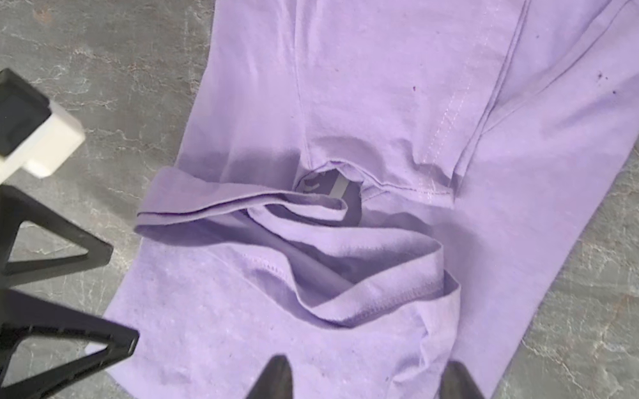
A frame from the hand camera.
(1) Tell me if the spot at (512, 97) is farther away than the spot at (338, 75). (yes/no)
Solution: No.
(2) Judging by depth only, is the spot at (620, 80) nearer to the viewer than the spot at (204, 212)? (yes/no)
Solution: Yes.
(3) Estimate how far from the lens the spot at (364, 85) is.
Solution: ~29.1 centimeters.
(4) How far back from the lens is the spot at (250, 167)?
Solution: ~32.8 centimeters.
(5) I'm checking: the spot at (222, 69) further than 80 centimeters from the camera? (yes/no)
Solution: No.
